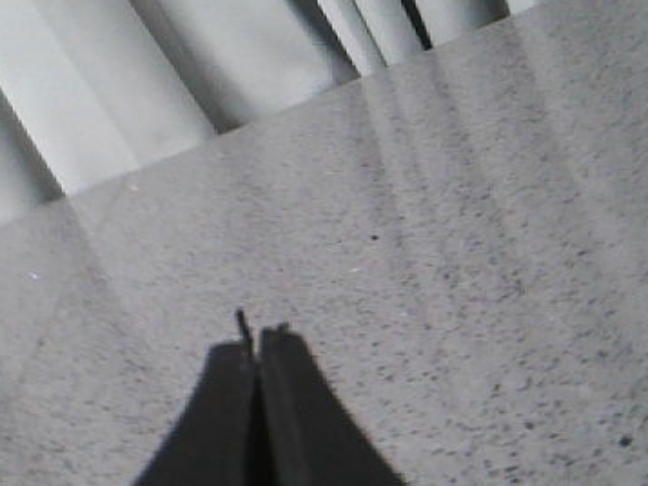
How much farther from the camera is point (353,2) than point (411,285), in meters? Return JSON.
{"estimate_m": 0.270}
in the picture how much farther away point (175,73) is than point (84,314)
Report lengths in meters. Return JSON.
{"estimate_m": 0.196}
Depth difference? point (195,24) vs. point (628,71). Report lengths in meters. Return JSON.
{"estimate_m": 0.200}
